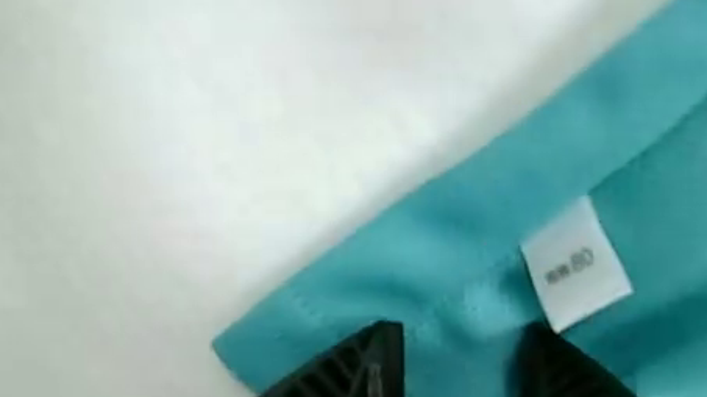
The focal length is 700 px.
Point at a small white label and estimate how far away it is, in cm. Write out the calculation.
Location: (573, 264)
Opposite edges: (549, 222), (594, 311)
Span in pixels = sqrt((594 - 549)^2 + (311 - 222)^2) = 100 px
True span ≈ 1.8 cm
Distance from the camera = focal length * true span / span in pixels = 700 * 1.8 / 100 = 12.6 cm
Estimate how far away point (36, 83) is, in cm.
12.4
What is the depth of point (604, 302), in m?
0.126
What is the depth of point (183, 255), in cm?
12.8
